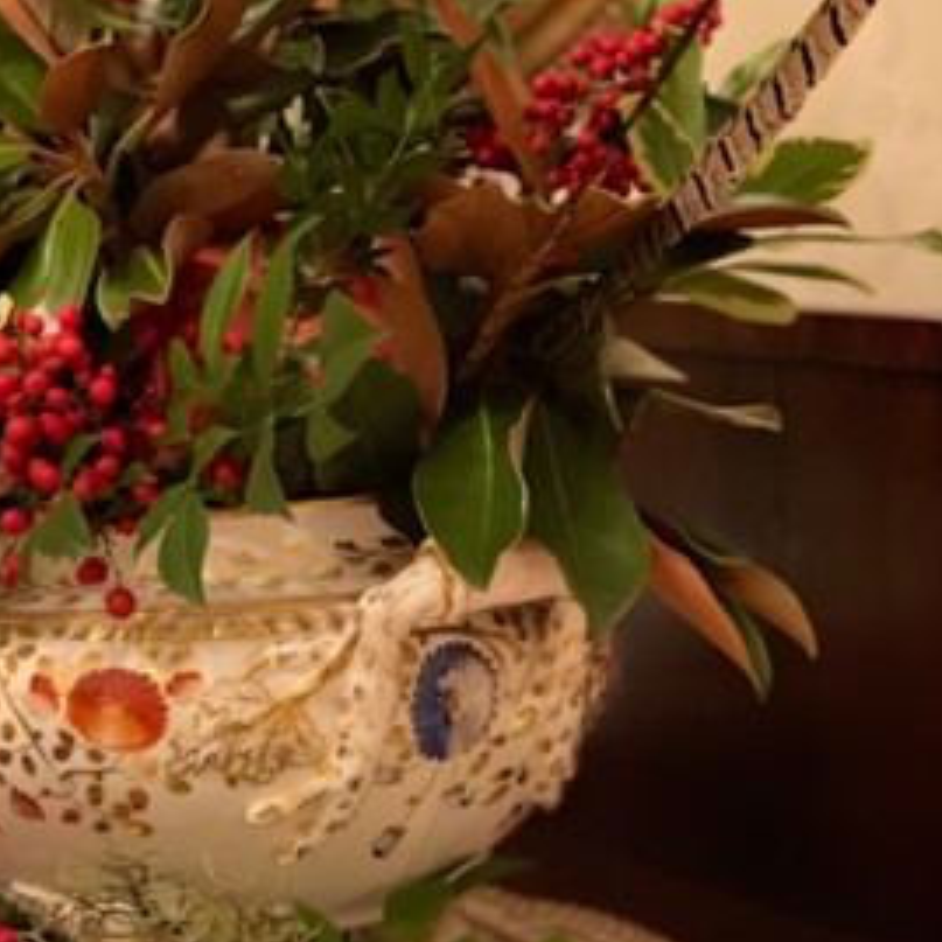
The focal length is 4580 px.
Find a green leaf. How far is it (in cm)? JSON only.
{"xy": [583, 516], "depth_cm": 108.6}
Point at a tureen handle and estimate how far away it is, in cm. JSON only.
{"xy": [390, 667], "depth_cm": 108.2}
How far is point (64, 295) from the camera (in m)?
1.079
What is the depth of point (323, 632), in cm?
109.1
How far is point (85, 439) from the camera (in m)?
1.070
